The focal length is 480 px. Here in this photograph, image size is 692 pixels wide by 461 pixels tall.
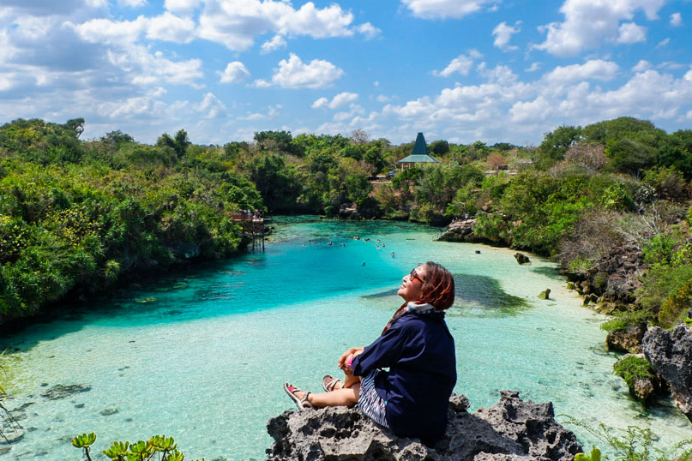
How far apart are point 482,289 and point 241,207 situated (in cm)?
2347

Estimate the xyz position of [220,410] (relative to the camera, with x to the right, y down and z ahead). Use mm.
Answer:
(-2169, 3130, 8313)

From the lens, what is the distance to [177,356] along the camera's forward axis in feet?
36.5

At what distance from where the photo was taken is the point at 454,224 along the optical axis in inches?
1304

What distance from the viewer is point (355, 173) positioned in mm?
51789

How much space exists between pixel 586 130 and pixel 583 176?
21895mm

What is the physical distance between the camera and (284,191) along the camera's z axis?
51.8 m

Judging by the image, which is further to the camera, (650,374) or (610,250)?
(610,250)

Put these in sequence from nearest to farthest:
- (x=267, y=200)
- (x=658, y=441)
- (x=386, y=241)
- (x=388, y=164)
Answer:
(x=658, y=441), (x=386, y=241), (x=267, y=200), (x=388, y=164)

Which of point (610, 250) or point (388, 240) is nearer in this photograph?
point (610, 250)

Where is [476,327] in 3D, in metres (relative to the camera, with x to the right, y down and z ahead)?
(3.63, 2.70, 12.95)

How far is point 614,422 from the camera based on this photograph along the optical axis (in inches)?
299

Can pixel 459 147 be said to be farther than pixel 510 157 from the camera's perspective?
Yes

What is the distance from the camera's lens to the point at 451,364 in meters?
3.15

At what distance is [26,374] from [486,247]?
24.5 metres

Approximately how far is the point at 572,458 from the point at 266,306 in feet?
44.2

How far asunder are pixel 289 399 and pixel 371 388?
5586 millimetres

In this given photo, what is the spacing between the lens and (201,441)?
7.28 m

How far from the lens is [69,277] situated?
50.8 feet

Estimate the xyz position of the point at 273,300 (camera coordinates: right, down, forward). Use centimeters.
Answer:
(-254, 249, 1697)

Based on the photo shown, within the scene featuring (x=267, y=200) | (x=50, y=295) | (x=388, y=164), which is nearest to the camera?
(x=50, y=295)

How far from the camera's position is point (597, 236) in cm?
1794

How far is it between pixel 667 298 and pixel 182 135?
5704cm
